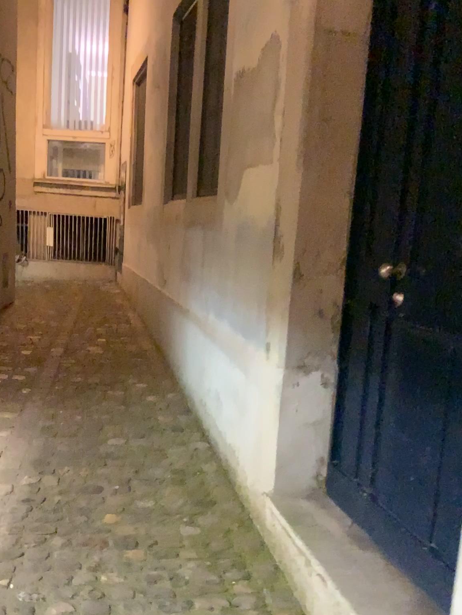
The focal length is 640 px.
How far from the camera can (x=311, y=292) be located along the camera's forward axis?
2205 millimetres

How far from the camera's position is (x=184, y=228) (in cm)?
390

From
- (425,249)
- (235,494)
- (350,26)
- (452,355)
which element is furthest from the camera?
(235,494)

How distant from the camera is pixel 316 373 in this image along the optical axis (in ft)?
7.37

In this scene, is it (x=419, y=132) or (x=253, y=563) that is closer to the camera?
(x=419, y=132)

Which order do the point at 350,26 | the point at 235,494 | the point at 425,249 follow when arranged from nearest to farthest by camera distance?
the point at 425,249 < the point at 350,26 < the point at 235,494

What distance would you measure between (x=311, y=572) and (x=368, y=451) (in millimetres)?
439

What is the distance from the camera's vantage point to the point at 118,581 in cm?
196

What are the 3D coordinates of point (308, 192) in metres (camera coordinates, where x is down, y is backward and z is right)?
(-0.38, -2.15, 0.26)

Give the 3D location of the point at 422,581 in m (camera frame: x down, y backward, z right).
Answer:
(0.74, -1.71, 0.51)

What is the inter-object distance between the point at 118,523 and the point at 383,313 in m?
1.20

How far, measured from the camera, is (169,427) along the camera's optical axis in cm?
320

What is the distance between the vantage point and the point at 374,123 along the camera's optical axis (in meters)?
2.12

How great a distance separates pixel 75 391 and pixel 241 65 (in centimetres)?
193

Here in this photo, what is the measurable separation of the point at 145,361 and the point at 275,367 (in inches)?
82.0

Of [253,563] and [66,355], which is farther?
[66,355]

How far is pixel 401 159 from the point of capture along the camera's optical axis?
1947 millimetres

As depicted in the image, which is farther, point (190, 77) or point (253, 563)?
point (190, 77)

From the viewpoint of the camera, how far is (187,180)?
14.4 ft

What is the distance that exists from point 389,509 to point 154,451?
4.24ft

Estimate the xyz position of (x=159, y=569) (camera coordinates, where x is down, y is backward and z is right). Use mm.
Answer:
(846, -2034, -228)

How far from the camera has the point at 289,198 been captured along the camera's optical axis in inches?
86.3

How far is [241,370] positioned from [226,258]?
0.58 meters
